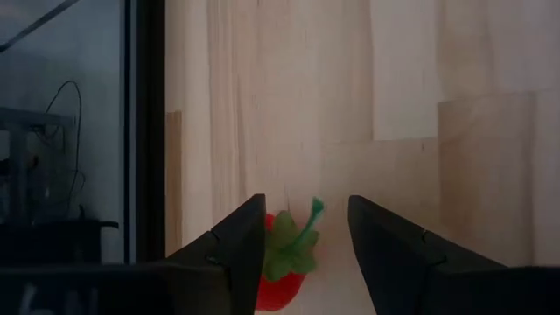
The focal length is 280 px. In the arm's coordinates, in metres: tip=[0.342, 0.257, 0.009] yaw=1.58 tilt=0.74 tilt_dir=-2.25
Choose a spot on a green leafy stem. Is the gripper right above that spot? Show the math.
Green leafy stem: at (286, 262)
Going straight down, the gripper lands at: (326, 206)
Gap right in the picture ≈ -0.004 m
Gap up in the picture ≈ -0.019 m
Picture right, in the arm's axes = (cos(yaw), sin(yaw)) = (cos(1.58), sin(1.58)) = (-0.009, 1.000)
Picture up, in the arm's axes = (-sin(yaw), cos(yaw)) = (-1.000, -0.009)
Move = gap right · picture right + gap up · picture up = -0.004 · (-0.009, 1.000) + (-0.019) · (-1.000, -0.009) = (0.019, -0.004) m
Target = tip + move = (0.342, 0.257) + (0.019, -0.004) = (0.361, 0.253) m
Length of the move = √(0.019² + (-0.004)²) = 0.019 m
Lined up (within 0.02 m)? 0.019 < 0.02, so yes
